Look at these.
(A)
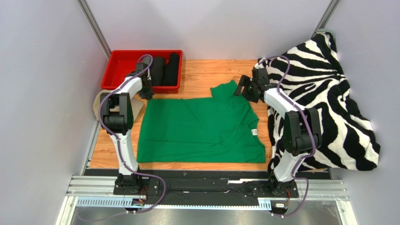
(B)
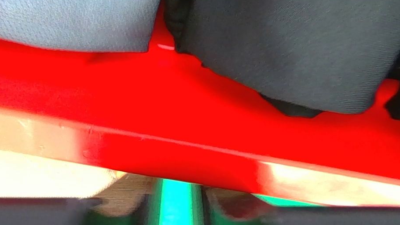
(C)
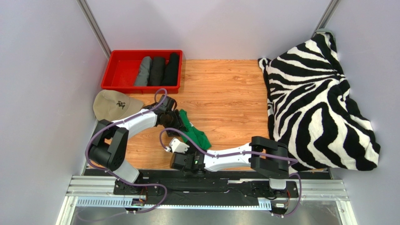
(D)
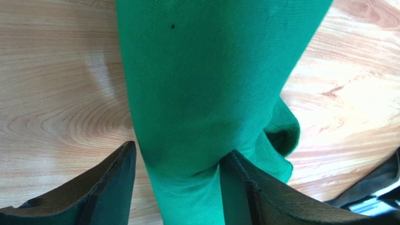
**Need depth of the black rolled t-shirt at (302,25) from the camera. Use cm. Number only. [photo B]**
8.3

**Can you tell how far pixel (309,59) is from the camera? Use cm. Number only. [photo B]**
8.7

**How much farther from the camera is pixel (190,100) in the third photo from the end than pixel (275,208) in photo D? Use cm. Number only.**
2.7

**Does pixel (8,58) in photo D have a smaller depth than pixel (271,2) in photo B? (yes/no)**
no

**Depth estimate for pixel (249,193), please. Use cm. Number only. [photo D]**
8.7

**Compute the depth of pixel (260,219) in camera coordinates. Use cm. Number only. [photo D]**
7.5

